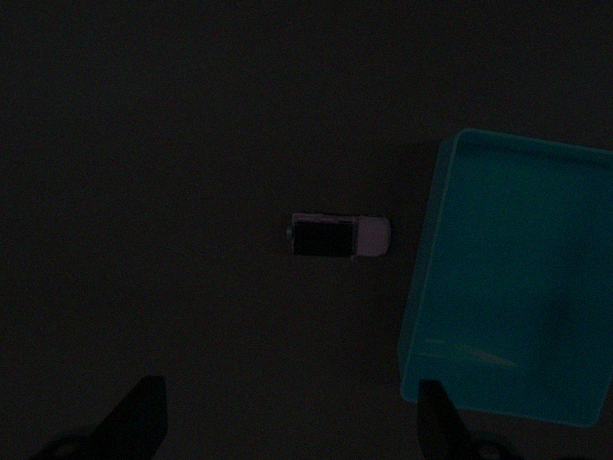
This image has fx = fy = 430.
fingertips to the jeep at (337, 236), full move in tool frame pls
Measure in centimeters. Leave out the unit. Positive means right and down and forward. 3.0, -1.2, 35.4
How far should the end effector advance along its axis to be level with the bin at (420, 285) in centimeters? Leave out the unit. 30.5
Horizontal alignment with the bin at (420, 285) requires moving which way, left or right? right
